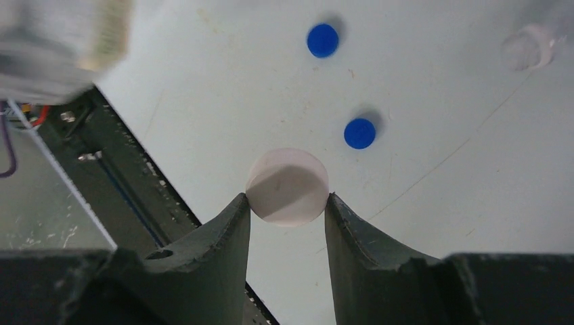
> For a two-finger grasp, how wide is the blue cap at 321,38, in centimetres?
3.0 centimeters
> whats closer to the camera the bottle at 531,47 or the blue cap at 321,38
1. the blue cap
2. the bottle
2
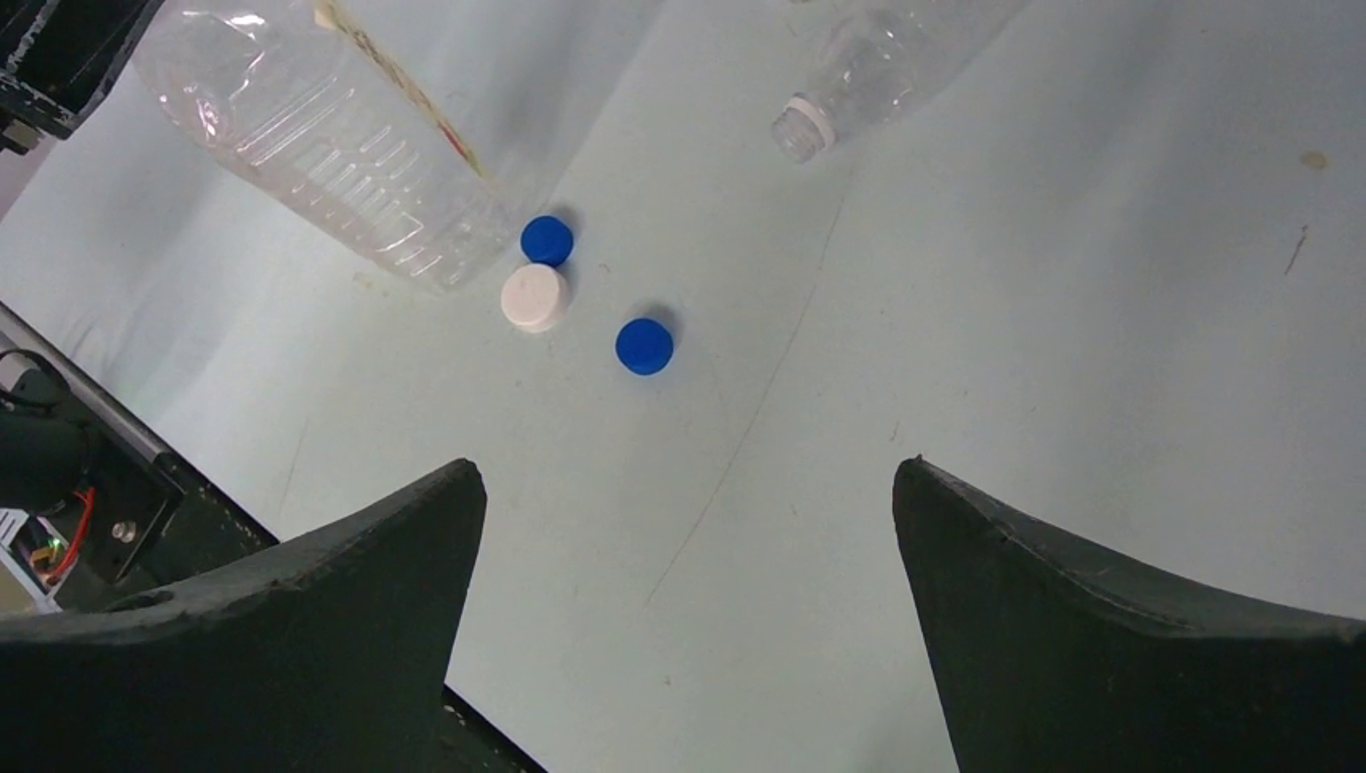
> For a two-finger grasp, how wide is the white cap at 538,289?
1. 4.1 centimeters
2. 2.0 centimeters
1
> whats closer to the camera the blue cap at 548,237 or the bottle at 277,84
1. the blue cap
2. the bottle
2
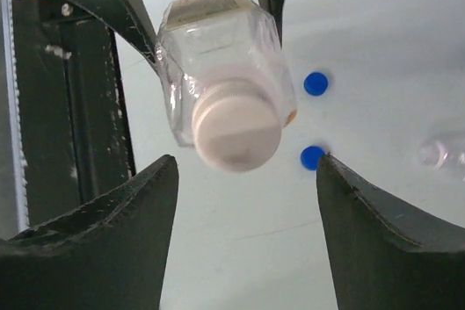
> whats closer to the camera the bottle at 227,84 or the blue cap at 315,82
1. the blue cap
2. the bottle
2
